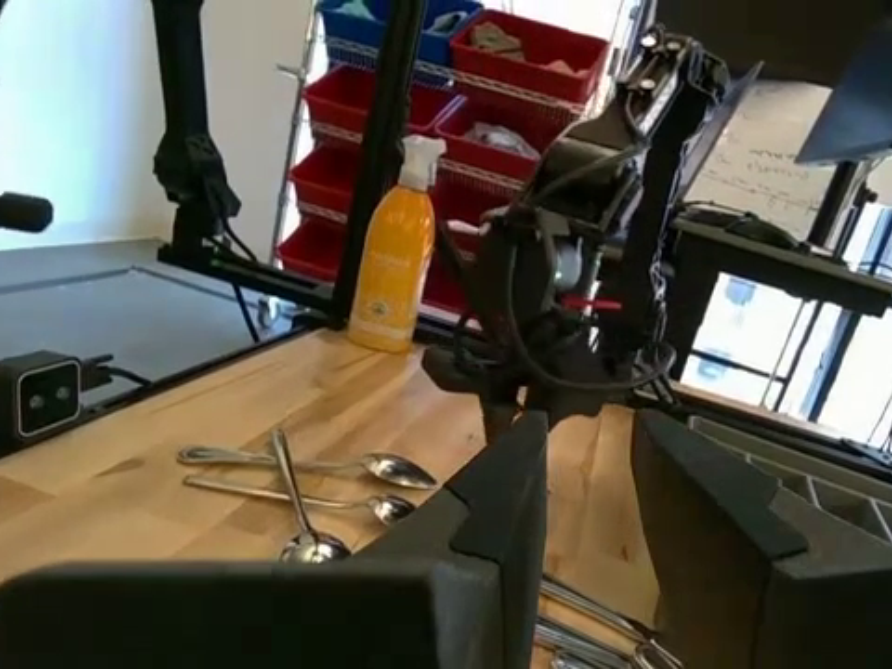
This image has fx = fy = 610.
Question: Would you say the shiny spoon seen at (393, 504) is less than 16 cm from the gripper's fingertips?
Answer: no

